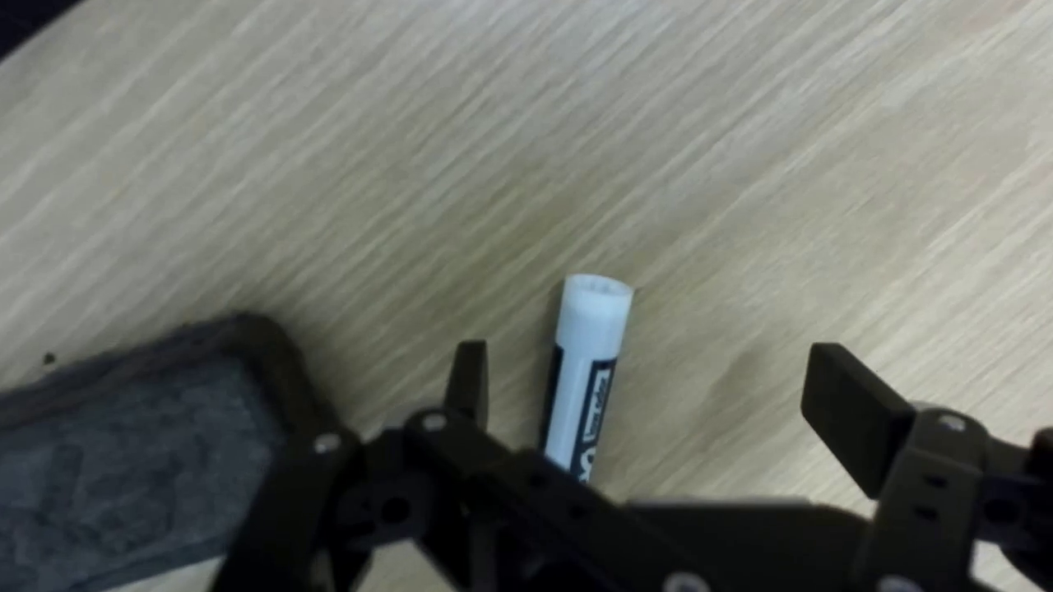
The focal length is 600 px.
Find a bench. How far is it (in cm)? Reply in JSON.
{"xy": [823, 165], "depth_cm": 16.9}
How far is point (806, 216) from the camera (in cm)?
17.3
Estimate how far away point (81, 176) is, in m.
0.14
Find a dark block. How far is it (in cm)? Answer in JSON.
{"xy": [141, 460], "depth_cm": 13.3}
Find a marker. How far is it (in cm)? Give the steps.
Position in the image: (595, 324)
Edges: (551, 368), (611, 382)
Apparent span = sqrt((611 - 551)^2 + (382 - 368)^2) = 62 px
Physical span: about 1.6 cm
Distance from the camera = focal length * physical span / apparent span = 600 * 1.6 / 62 = 15.5 cm
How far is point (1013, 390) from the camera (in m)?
0.21
